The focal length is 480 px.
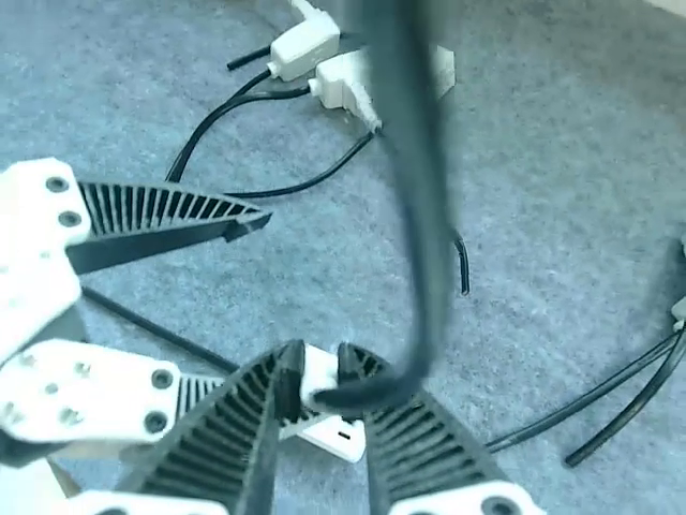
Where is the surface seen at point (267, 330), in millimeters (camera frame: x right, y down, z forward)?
(-49, 40, 269)

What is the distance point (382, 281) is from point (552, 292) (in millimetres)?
97

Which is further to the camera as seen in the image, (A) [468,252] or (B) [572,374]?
(A) [468,252]

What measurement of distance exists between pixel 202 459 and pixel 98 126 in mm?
318

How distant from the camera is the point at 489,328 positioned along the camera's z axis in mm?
268

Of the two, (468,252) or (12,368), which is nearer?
(12,368)

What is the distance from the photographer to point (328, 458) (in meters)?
0.240

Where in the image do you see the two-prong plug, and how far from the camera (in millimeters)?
(318, 376), 118 millimeters

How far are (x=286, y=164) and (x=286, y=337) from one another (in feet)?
0.383

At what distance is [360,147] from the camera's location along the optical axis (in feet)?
1.037

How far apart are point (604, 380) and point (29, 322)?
25.7cm

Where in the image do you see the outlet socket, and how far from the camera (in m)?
(327,430), 0.226 m

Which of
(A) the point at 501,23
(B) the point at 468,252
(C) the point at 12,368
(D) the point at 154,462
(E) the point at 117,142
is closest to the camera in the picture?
(D) the point at 154,462

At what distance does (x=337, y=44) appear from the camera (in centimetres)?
34.6

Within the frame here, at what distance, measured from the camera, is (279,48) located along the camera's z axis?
12.82 inches

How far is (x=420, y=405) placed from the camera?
0.098 m

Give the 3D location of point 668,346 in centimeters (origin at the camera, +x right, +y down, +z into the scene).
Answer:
(16.7, 4.6, 25.8)

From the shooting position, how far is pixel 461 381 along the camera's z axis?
0.256 m

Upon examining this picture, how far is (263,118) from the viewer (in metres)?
0.334
